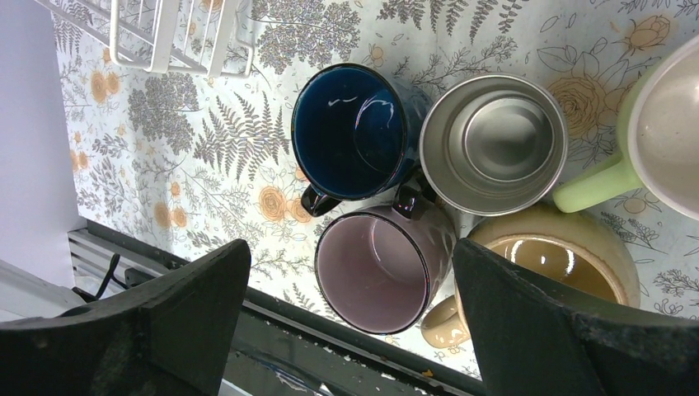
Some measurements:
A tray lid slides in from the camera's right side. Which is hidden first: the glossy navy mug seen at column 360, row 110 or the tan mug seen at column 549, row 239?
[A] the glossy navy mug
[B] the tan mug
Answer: B
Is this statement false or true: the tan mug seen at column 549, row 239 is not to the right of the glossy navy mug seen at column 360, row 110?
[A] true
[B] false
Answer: B
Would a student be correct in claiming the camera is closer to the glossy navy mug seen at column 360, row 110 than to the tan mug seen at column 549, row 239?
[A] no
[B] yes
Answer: A
